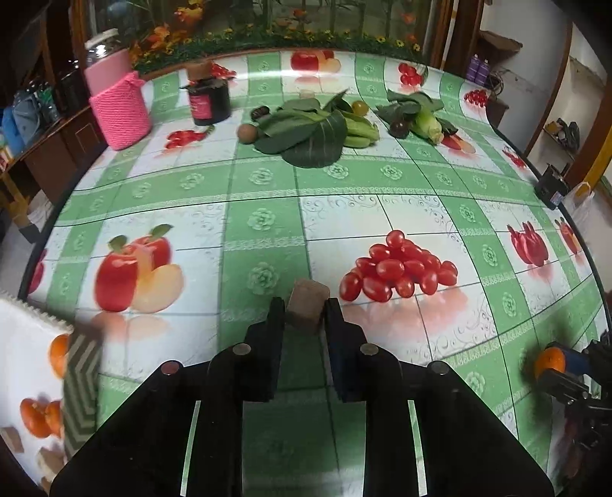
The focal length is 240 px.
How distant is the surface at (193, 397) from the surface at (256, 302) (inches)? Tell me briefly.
Best guess: 3.1 inches.
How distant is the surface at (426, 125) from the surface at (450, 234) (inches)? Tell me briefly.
Best guess: 6.9 inches.
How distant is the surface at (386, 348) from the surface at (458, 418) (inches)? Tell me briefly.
Best guess: 3.3 inches.
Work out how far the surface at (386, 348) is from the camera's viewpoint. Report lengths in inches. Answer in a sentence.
I'd estimate 4.9 inches.
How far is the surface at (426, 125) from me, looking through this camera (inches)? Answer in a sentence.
It's roughly 9.9 inches from the lens.
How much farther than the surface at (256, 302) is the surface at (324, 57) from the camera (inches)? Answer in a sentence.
The surface at (324, 57) is 7.1 inches farther back.
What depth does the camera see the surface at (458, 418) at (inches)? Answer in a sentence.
It's about 1.6 inches away.
